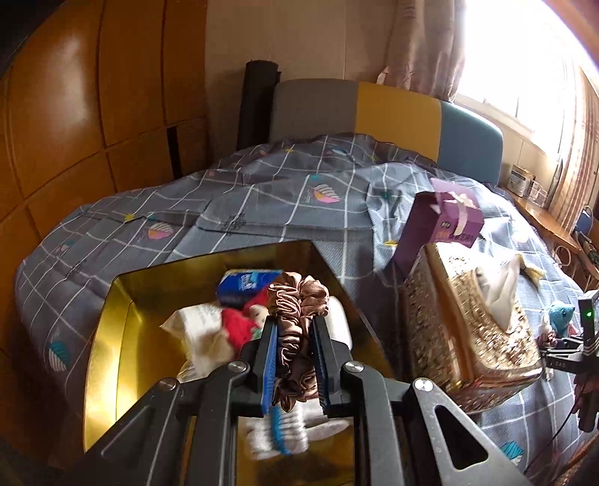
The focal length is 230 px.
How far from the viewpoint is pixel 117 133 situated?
0.598 meters

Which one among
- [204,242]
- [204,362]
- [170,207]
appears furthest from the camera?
[170,207]

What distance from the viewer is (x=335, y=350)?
9.2 cm

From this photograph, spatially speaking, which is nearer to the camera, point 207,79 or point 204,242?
point 204,242

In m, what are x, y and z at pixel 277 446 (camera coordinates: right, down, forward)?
(-0.012, 0.131, 0.122)

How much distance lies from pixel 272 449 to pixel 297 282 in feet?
0.403

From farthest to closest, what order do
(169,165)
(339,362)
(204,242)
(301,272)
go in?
1. (169,165)
2. (204,242)
3. (301,272)
4. (339,362)

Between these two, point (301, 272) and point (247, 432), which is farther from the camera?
point (301, 272)

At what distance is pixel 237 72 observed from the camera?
963 mm

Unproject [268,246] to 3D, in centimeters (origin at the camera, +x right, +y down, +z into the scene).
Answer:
(-3.3, -1.8, 29.2)

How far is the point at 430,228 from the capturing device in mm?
256

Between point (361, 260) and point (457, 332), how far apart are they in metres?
0.208

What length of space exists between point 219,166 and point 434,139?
0.895 meters

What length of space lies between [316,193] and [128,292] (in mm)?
426

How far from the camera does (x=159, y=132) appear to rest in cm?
82.7

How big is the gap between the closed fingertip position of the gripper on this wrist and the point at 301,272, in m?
0.190

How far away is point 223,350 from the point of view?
169 millimetres

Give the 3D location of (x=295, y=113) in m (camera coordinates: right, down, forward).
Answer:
(0.006, -0.653, 0.866)

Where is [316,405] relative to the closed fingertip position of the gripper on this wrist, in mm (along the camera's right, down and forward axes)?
(16, 72, 15)

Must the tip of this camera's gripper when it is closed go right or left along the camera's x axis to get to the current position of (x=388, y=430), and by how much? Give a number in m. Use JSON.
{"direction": "right", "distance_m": 0.025}

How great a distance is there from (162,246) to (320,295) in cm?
36.4

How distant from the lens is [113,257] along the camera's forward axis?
34.9cm

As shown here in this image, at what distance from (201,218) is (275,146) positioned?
24.45 inches

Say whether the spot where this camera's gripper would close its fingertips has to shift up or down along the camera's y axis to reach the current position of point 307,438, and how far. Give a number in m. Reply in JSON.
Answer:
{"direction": "down", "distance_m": 0.092}

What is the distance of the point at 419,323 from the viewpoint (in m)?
0.195

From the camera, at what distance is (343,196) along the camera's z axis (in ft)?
1.719
